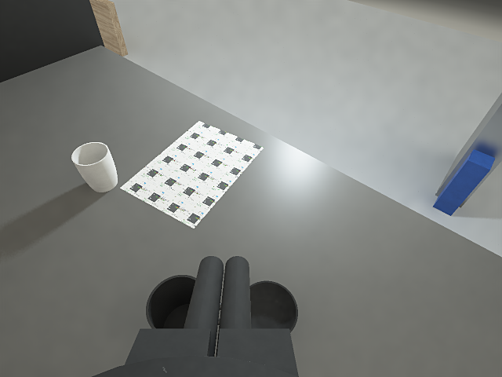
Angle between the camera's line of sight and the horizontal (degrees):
49
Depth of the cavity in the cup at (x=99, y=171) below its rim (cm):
8.8
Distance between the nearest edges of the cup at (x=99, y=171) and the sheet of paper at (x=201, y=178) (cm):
1.3
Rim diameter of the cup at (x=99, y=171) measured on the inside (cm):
6.8
